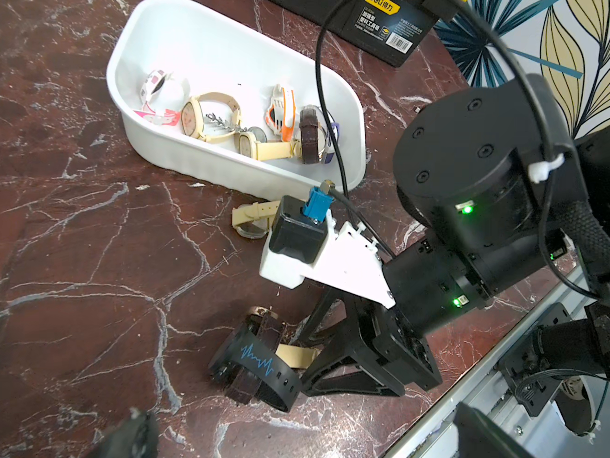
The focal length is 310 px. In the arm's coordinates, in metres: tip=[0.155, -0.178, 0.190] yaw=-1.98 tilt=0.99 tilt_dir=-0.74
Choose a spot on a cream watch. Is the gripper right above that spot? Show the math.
Cream watch: at (193, 116)
Where the gripper would land: (201, 410)
Offset right in the picture ≈ -0.047 m
Offset up in the picture ≈ 0.244 m
Picture right, in the arm's axes = (cos(yaw), sin(yaw)) = (cos(-1.98), sin(-1.98)) = (-0.398, -0.917)
Picture up, in the arm's axes = (-sin(yaw), cos(yaw)) = (0.917, -0.398)
Move = offset right × picture right + offset up × picture up = -0.047 × (-0.398, -0.917) + 0.244 × (0.917, -0.398) = (0.242, -0.054) m
New position = tip + move = (0.155, -0.178) + (0.242, -0.054) = (0.397, -0.232) m
Distance to move = √(0.242² + (-0.054)²) = 0.248 m
Lined up (within 0.02 m)? 0.248 ≥ 0.02, so no
